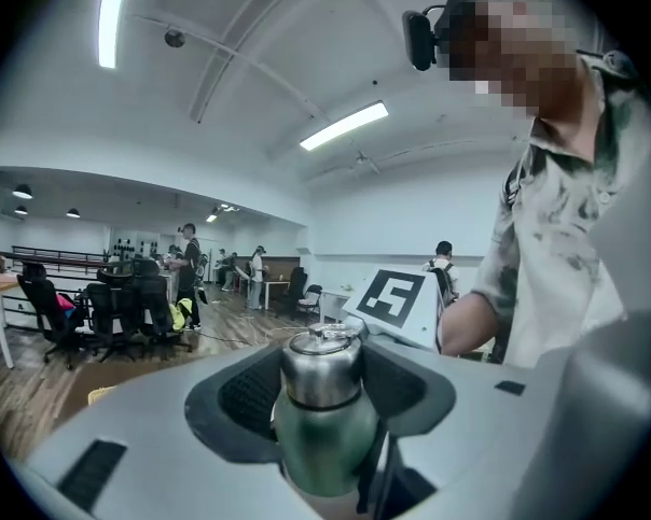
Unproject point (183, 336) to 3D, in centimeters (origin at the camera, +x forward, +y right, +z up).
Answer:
(194.6, -224.7, -122.4)

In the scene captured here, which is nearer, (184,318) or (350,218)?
(184,318)

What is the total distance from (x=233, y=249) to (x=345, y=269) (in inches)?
167.12

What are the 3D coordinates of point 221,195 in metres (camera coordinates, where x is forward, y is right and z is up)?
(2.452, -1.818, 1.140)

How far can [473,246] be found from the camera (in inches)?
81.20

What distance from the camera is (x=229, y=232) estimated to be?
5288mm

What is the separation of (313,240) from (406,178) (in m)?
2.56

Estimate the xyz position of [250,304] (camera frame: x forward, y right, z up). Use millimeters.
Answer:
(4340, -2148, -1275)

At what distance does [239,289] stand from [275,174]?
4.39 m

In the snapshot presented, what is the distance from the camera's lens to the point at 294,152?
9.498 ft

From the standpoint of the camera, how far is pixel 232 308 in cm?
398.6

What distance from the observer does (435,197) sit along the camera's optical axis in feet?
7.96

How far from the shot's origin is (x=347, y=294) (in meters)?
3.12

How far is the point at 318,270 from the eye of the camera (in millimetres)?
4096

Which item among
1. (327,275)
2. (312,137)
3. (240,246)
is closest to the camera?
(312,137)

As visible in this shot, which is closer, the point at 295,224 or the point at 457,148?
the point at 457,148

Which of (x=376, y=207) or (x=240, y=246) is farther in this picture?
(x=240, y=246)

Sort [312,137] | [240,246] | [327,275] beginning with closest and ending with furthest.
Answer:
[312,137] < [327,275] < [240,246]

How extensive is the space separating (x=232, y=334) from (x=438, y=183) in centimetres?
446.6

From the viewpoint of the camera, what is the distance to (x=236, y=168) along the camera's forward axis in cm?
262.0

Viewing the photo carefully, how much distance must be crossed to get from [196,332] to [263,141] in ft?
12.54

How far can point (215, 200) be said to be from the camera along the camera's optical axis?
2.46 m

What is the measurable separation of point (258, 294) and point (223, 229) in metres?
2.77
